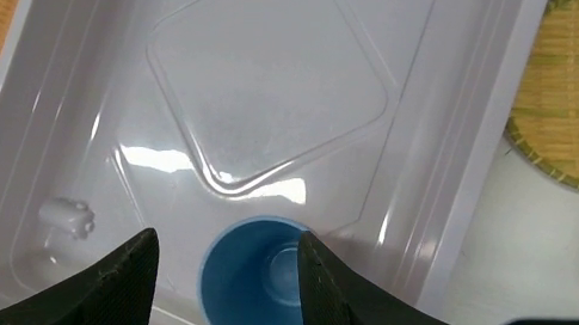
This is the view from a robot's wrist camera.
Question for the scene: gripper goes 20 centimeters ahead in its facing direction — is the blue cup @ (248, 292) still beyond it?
no
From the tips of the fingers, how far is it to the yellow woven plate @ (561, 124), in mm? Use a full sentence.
The distance from the fingertips to the yellow woven plate @ (561, 124) is 368 millimeters.
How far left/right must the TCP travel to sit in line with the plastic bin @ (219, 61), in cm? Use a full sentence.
Measured sideways from the fingers, the position of the plastic bin @ (219, 61) is 2.2 centimeters to the left.
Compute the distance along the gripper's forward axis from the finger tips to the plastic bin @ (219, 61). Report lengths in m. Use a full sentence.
The along-axis distance from the fingertips to the plastic bin @ (219, 61) works out to 0.312 meters.
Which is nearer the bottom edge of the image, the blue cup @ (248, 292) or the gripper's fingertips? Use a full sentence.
The blue cup @ (248, 292) is closer to the bottom edge than the gripper's fingertips.
